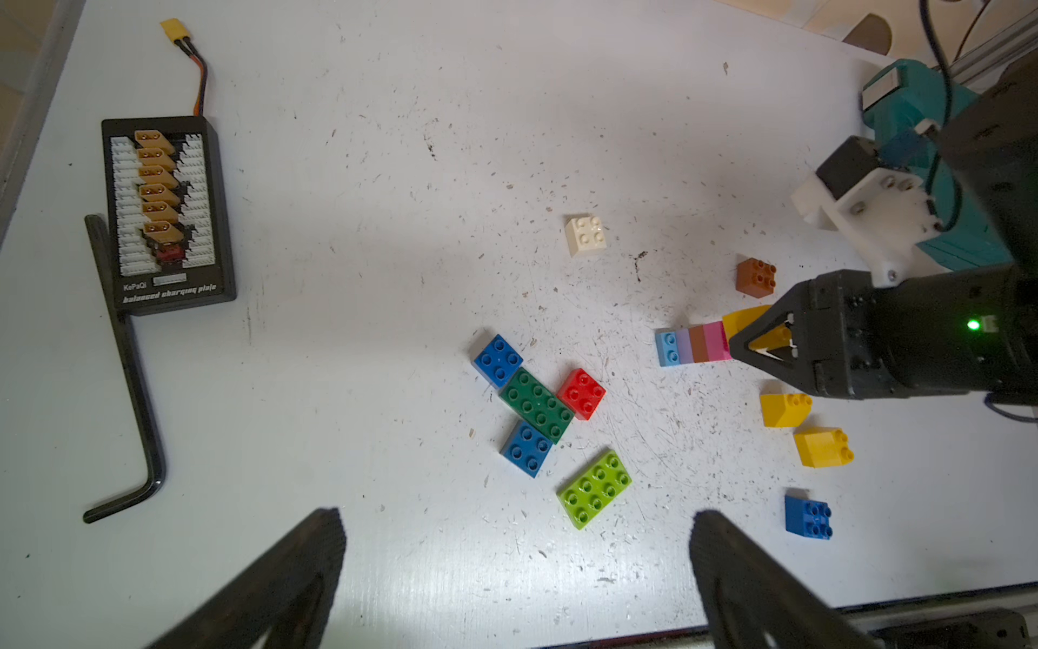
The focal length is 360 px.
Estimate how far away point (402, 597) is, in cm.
27.2
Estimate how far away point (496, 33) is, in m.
0.40
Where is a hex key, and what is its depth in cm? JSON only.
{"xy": [131, 498], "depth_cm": 24.3}
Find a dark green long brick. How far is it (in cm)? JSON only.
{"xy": [531, 399], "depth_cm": 31.5}
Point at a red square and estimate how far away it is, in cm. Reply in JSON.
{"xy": [581, 393], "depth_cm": 31.9}
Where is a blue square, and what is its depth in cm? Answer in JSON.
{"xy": [499, 361], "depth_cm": 30.7}
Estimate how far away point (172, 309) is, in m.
0.27
